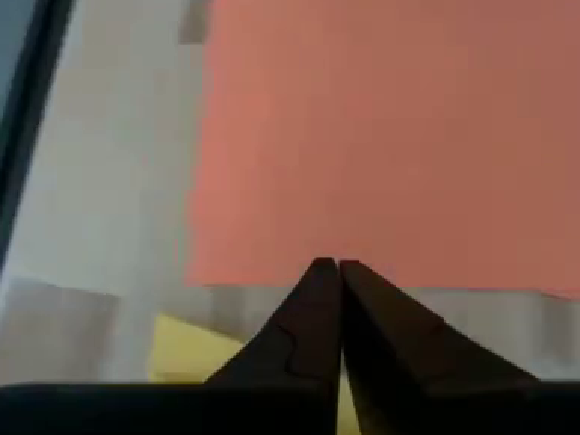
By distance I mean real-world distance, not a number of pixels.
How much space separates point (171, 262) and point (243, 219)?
0.089 ft

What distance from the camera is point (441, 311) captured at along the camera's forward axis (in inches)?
5.15

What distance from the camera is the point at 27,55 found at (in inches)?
7.52

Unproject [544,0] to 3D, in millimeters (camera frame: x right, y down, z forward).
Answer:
(75, -63, 139)

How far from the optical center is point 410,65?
147mm

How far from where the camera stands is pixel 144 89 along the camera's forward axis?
17.3 centimetres

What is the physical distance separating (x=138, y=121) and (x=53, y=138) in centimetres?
3.5

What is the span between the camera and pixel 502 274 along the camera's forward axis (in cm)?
12.8

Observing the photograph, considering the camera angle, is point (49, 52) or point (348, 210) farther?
point (49, 52)

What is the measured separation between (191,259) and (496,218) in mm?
91

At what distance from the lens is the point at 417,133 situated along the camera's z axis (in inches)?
5.59

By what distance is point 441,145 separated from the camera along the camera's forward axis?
139mm

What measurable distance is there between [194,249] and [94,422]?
12.1 cm

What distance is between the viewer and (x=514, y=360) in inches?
4.87

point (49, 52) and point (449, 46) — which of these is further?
point (49, 52)

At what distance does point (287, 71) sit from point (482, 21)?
61mm

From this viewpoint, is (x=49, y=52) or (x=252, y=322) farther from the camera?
(x=49, y=52)

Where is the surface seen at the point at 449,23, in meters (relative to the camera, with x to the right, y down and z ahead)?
(0.049, -0.059, 0.146)

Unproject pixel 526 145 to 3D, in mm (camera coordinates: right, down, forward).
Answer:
(65, -20, 133)

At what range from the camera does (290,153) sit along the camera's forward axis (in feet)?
0.500

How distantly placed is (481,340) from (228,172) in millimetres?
88
